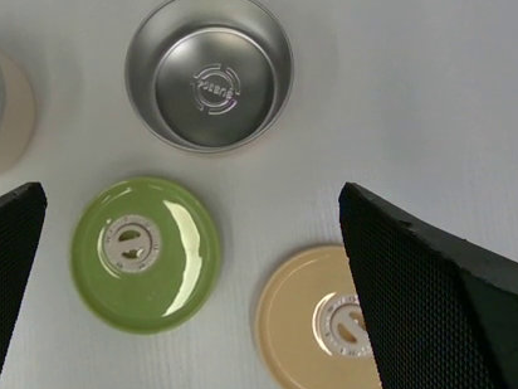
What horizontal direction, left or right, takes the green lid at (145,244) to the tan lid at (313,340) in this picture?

right

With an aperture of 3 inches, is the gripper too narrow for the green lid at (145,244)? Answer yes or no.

yes

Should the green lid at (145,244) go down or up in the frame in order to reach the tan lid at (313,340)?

down

